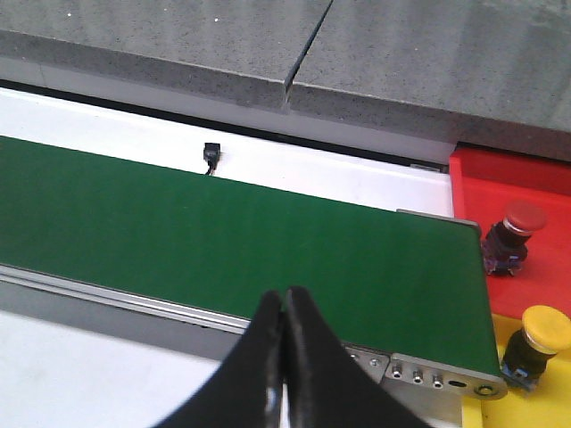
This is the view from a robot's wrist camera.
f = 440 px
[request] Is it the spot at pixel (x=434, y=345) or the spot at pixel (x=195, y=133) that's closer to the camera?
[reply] That's the spot at pixel (x=434, y=345).
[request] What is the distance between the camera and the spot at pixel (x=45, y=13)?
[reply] Somewhere near 63.4 cm.
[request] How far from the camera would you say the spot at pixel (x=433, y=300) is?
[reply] Its depth is about 34.8 cm.
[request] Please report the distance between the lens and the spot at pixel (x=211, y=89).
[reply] Roughly 57.1 cm.
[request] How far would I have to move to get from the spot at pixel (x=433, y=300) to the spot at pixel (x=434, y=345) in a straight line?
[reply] Estimated: 4.0 cm.
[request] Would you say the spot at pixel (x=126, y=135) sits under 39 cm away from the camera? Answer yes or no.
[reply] no
